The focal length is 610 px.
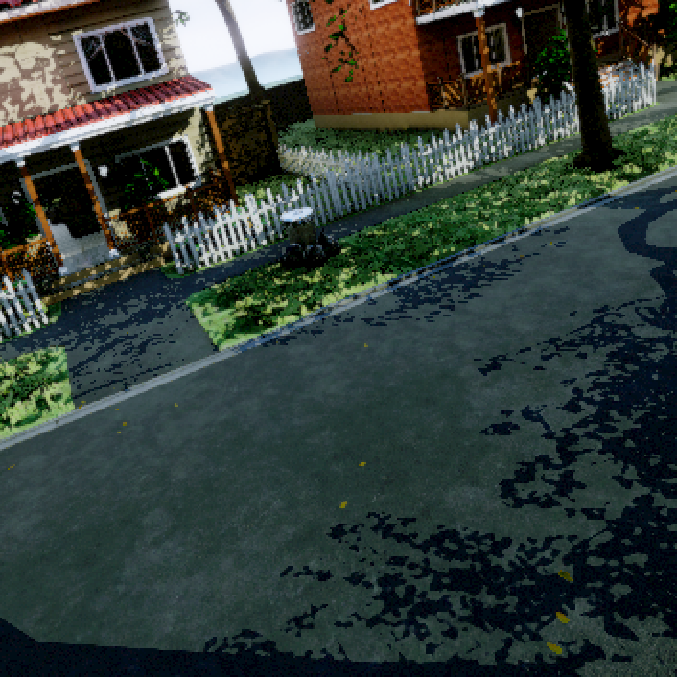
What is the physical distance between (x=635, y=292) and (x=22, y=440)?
8.45m

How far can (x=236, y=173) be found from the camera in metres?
19.9

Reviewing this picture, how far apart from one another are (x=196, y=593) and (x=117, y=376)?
492 centimetres

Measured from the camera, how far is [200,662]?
4.73m

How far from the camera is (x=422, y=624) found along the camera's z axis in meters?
4.68

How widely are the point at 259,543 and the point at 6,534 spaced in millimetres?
2983

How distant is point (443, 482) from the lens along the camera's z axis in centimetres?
591

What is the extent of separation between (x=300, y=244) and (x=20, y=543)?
7292 mm

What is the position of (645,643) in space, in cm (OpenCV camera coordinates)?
(188, 187, 430)

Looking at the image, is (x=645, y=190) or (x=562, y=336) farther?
(x=645, y=190)

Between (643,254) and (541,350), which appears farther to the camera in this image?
(643,254)

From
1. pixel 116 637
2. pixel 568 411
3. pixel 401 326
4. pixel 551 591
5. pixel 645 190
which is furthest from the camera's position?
pixel 645 190

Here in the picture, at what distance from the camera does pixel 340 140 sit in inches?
945

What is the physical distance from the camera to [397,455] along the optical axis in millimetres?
6369

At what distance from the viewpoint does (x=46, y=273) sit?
13.4 meters

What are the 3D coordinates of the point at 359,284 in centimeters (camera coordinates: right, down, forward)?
(32, -95, 1042)

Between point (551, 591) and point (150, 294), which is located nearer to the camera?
point (551, 591)

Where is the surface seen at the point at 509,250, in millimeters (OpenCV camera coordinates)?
(2830, -1544, 10595)

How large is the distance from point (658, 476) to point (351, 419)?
2958 millimetres

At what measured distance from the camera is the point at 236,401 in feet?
26.2

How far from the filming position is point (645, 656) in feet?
13.9

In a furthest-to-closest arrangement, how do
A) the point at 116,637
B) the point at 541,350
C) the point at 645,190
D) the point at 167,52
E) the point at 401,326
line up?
the point at 167,52 > the point at 645,190 > the point at 401,326 > the point at 541,350 > the point at 116,637

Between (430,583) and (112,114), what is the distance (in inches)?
468
